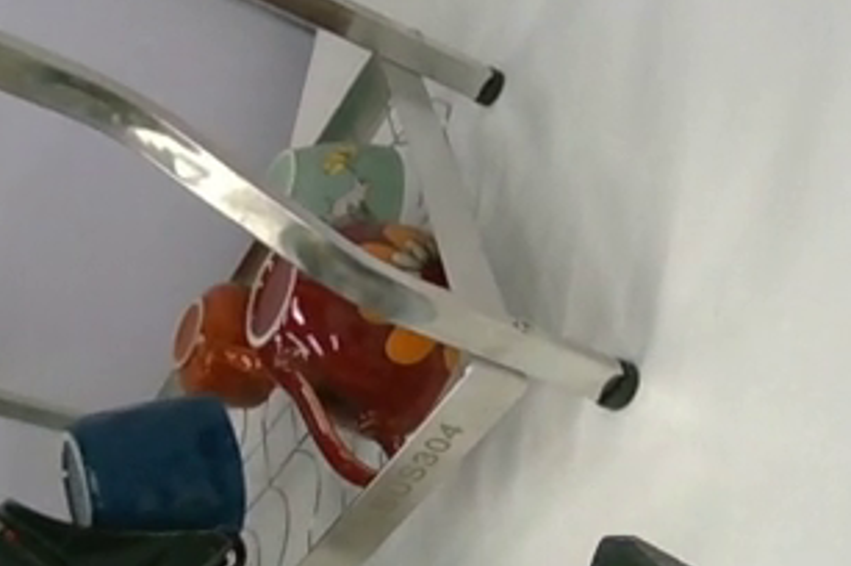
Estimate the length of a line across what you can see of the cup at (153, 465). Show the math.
Real size ≈ 7.2 cm
Opposite edges: (153, 403), (153, 531)
Size in pixels = 531 - 403 = 128 px
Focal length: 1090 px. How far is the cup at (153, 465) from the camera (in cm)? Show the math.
Distance = focal length · real size / size in pixels = 1090 · 7.2 / 128 = 61.3 cm
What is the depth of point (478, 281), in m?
0.511
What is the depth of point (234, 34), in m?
1.025
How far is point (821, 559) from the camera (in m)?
0.374
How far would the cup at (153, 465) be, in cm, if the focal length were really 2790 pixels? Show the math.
Distance = focal length · real size / size in pixels = 2790 · 7.2 / 128 = 156.9 cm
